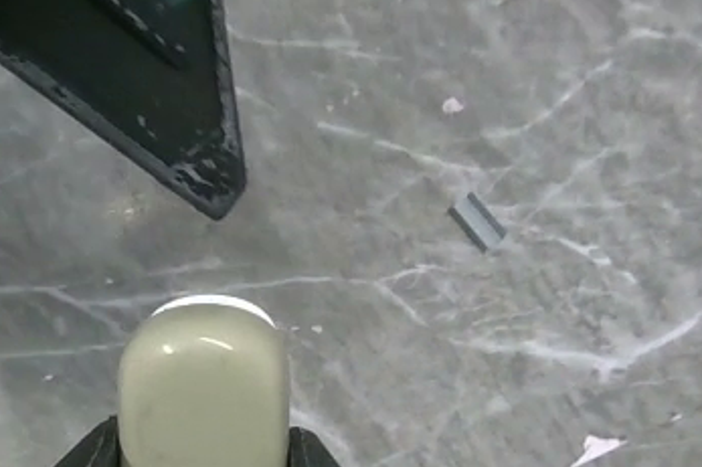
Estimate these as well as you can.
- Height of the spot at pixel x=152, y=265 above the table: 0 inches.
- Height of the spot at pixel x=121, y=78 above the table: 7 inches.
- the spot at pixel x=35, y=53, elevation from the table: 8 inches.
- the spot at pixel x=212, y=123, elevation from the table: 7 inches.
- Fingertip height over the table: 8 inches.
